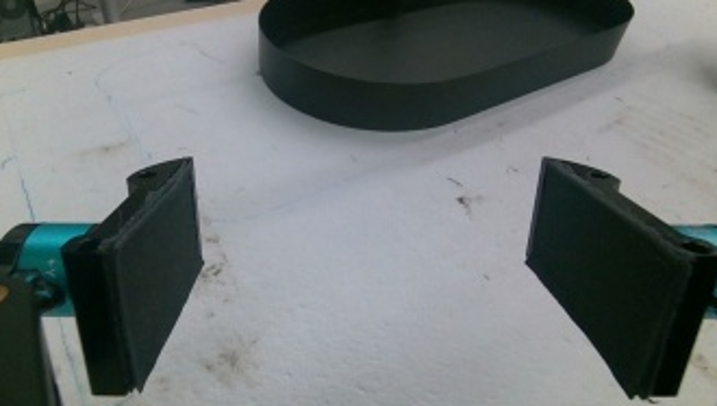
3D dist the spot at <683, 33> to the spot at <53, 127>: 20.0 inches
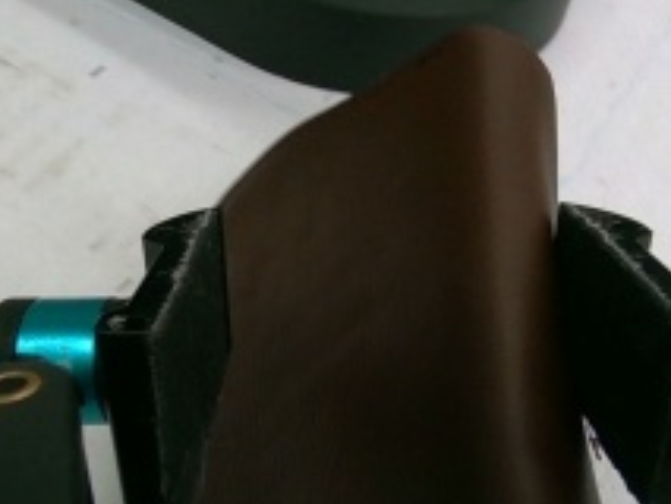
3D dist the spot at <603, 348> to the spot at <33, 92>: 7.1 inches
